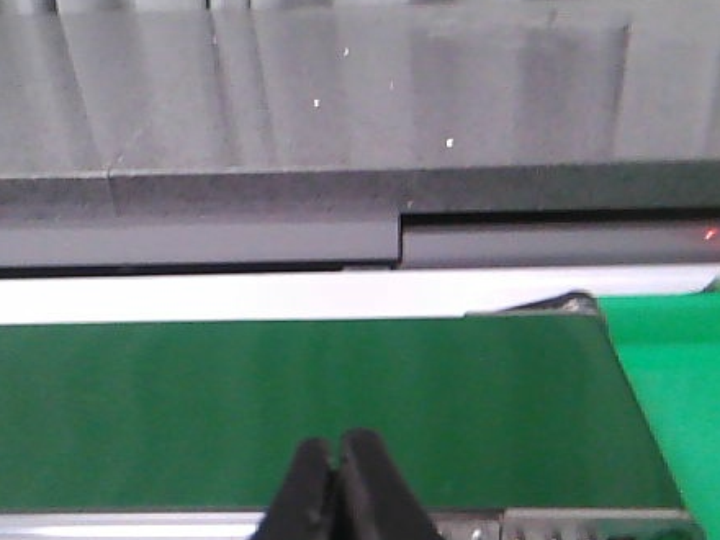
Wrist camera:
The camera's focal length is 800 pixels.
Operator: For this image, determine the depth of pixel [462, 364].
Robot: That's 0.424m.
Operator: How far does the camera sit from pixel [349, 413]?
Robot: The depth is 0.392m.
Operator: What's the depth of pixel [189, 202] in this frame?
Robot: 0.611m.
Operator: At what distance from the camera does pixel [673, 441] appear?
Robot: Close to 0.465m.
